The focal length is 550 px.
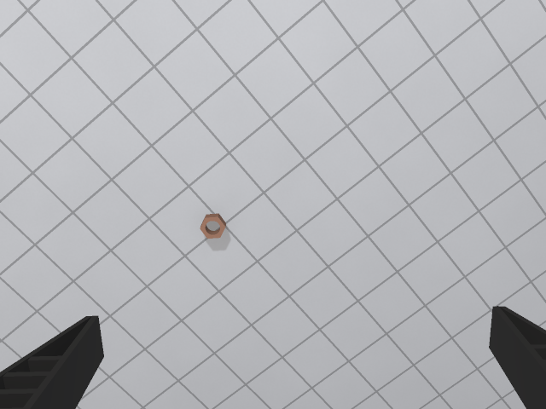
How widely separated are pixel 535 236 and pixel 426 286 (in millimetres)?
54

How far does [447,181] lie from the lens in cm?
23.9

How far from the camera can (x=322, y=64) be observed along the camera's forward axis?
8.78 inches

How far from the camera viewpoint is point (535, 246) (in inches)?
9.81

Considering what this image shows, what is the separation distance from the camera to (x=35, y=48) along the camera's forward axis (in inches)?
8.62

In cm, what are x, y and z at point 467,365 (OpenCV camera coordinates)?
(9.6, 7.9, 26.7)

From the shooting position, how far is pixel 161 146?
0.232 meters

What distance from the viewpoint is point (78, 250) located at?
24.4 centimetres

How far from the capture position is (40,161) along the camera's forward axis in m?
0.232

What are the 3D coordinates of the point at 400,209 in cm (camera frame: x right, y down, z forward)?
(5.7, 0.2, 24.2)

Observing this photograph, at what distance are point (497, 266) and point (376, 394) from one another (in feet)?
0.283

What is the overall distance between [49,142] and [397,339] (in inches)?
7.10

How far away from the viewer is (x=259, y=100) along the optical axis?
227mm

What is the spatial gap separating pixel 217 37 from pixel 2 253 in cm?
13.2

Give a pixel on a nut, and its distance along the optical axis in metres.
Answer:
[209, 232], 0.240 metres
